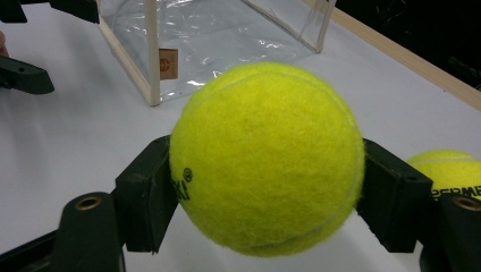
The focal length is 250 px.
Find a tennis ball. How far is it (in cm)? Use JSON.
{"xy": [266, 151], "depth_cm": 6.3}
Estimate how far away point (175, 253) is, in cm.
16.7
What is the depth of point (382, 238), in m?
0.074
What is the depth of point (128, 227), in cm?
6.9
